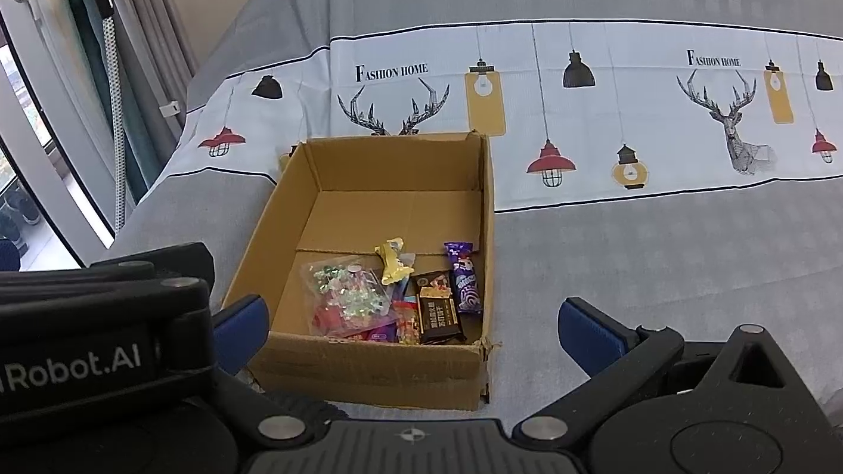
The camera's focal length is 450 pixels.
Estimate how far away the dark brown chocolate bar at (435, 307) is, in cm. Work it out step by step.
Physical span ≈ 4.3 cm
Edges: (418, 310), (455, 304)
Span in the image = √((455 − 418)² + (310 − 304)²) = 37 px
Distance = focal length × physical span / span in the image = 450 × 4.3 / 37 = 52.3 cm
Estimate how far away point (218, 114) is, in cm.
70.3
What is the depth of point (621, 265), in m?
0.569
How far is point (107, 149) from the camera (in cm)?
101.4
